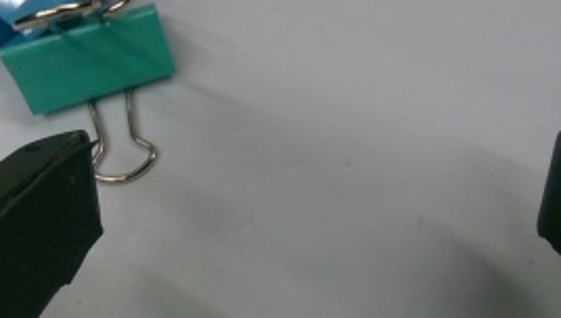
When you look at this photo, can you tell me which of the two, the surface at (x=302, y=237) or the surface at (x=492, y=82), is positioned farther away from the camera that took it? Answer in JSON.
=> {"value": "surface at (x=492, y=82)"}
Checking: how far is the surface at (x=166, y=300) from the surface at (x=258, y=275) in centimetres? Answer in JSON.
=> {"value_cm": 2.2}
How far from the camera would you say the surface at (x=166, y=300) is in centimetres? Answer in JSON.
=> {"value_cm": 10.7}
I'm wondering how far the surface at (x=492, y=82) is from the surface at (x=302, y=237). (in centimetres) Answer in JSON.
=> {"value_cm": 7.5}
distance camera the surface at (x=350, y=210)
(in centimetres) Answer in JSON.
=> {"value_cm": 11.7}
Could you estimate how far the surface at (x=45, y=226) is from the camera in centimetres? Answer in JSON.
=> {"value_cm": 7.1}
